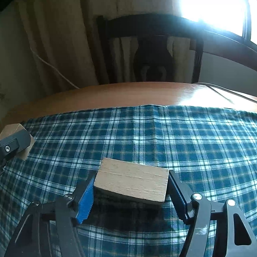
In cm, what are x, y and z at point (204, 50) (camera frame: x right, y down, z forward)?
(26.0, -28.6, 30.9)

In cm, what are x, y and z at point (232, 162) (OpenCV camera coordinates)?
(13.7, 4.1, 11.5)

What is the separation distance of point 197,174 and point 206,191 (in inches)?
0.87

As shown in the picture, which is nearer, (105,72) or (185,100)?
(185,100)

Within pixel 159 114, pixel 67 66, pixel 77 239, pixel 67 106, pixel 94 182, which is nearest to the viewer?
pixel 77 239

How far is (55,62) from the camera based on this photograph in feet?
1.237

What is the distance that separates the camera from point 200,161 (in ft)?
0.416

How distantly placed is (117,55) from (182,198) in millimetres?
410

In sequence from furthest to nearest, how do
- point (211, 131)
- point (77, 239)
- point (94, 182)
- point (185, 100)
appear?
point (185, 100), point (211, 131), point (94, 182), point (77, 239)

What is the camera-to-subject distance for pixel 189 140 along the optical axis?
14.9cm

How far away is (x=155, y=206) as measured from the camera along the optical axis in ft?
0.329

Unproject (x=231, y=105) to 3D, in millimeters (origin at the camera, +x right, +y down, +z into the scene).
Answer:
(227, -58, 201)

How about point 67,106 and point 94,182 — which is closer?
point 94,182

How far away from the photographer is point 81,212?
0.202ft

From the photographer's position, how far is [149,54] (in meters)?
0.369

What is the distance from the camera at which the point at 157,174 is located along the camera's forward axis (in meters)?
0.094

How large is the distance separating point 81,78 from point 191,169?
462 mm

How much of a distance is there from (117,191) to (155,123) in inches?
4.63

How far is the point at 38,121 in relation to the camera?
0.759 feet

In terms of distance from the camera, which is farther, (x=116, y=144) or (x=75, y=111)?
(x=75, y=111)

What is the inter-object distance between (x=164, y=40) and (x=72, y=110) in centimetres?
35.9

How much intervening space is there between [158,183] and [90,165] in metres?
0.087

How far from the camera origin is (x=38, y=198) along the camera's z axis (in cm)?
11.0
